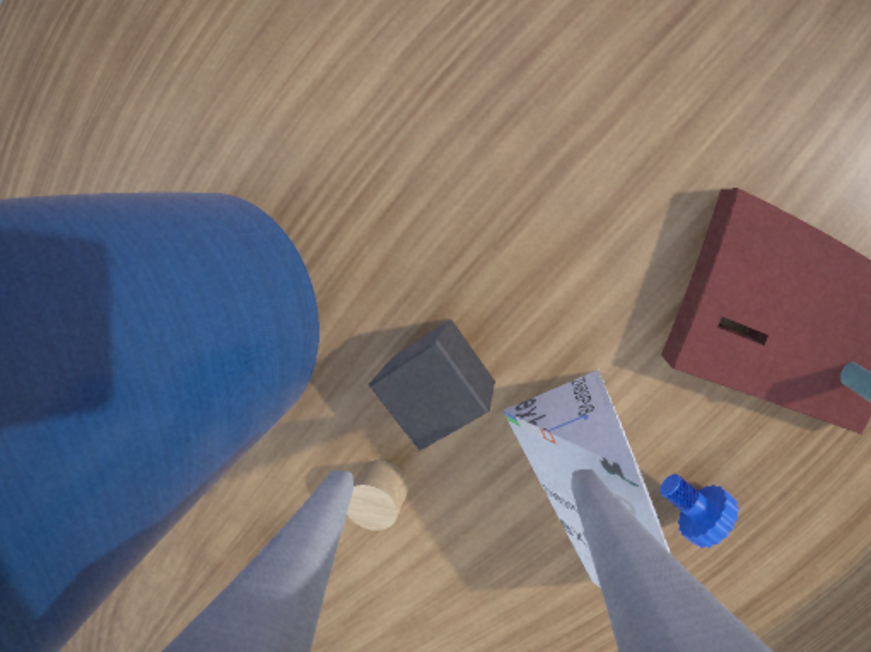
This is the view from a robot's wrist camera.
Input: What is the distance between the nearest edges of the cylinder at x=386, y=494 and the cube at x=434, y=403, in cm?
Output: 3.4 cm
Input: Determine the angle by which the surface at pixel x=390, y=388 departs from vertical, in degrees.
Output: 90 degrees
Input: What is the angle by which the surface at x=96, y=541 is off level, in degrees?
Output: 89 degrees
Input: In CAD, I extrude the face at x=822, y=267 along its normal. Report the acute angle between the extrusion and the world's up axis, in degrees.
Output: 0 degrees
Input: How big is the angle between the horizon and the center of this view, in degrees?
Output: 72 degrees
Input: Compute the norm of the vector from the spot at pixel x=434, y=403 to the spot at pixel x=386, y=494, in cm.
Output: 5.7 cm
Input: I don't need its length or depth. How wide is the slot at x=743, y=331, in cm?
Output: 0.5 cm
